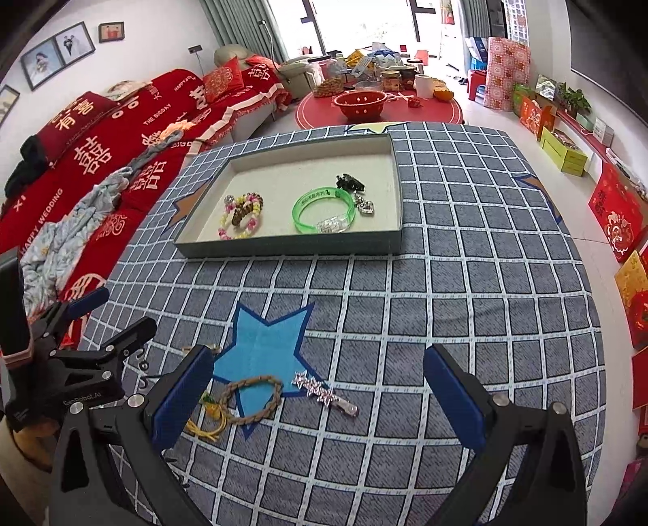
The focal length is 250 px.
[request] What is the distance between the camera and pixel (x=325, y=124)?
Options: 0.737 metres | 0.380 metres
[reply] 0.737 metres
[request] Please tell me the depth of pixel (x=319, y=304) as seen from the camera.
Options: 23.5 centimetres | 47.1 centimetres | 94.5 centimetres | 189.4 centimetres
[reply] 23.5 centimetres
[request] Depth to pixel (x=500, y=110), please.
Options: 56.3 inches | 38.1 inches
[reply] 56.3 inches
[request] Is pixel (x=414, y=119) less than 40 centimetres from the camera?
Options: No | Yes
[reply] No
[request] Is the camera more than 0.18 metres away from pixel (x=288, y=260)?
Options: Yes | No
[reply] Yes
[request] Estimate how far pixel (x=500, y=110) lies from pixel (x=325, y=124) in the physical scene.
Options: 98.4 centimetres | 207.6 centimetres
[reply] 207.6 centimetres
